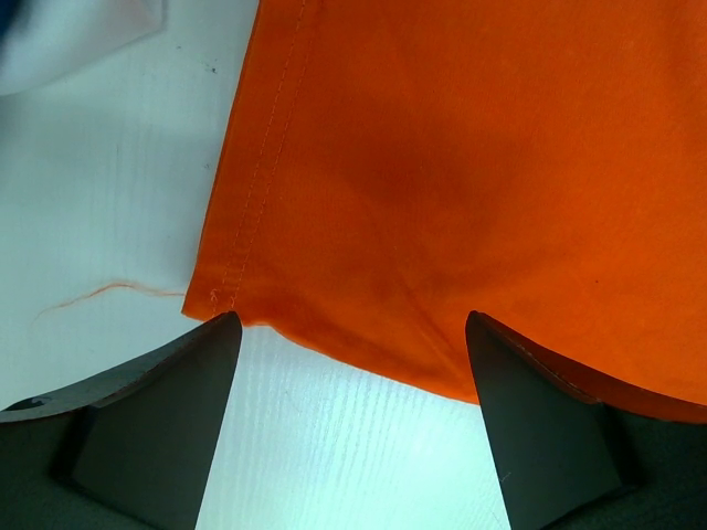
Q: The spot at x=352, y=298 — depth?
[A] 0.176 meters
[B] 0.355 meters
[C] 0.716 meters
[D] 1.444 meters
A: A
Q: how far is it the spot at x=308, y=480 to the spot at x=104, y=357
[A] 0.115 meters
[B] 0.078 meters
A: A
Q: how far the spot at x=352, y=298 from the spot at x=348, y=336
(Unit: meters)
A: 0.018 meters
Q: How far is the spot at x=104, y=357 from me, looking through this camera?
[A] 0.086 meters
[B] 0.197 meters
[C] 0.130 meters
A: B
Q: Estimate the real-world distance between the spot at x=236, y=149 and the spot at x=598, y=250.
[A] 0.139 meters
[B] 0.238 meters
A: A
